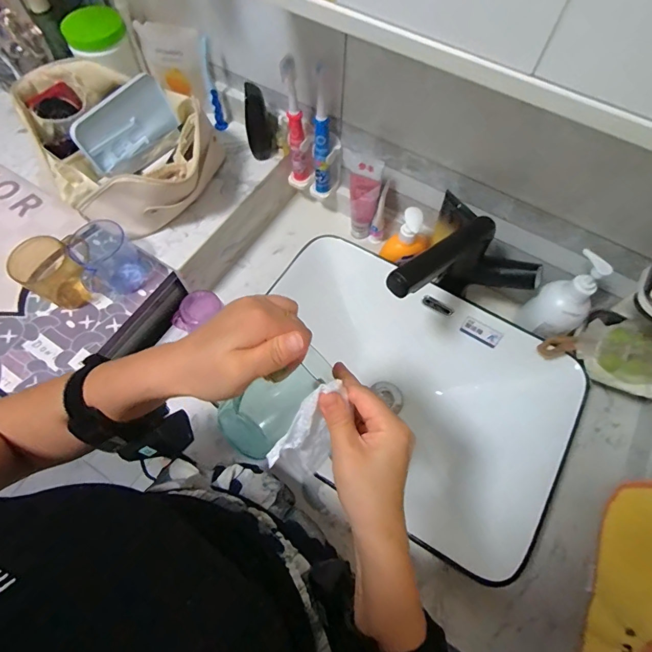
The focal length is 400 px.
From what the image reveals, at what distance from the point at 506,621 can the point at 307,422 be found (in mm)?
403

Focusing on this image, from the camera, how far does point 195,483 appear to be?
1.408 feet

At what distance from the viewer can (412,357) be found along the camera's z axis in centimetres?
64.0

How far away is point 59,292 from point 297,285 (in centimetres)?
33.9

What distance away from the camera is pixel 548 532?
517 millimetres

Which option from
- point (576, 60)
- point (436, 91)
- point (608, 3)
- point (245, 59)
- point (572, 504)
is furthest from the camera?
point (436, 91)

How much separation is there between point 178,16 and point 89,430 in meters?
0.60

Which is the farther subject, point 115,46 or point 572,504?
point 115,46

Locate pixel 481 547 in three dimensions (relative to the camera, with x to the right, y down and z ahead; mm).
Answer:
(182, 260, 468)

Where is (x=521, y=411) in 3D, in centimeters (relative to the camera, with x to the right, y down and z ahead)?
(26.9, 11.7, 54.8)

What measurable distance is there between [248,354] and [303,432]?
0.258 ft

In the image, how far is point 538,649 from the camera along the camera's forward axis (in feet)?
1.53

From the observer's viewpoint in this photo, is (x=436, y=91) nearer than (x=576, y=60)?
No

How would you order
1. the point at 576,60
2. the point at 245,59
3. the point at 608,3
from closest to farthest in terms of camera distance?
the point at 608,3, the point at 576,60, the point at 245,59

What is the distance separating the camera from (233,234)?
0.64 m

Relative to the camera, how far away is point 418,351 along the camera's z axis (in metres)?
0.64

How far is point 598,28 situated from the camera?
256mm

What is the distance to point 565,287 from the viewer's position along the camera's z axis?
528mm

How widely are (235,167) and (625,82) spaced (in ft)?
1.69

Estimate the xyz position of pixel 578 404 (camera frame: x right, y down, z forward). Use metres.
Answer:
(0.327, 0.102, 0.518)

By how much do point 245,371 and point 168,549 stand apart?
224mm

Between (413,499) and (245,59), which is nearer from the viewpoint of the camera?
(413,499)

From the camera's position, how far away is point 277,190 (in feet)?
2.27
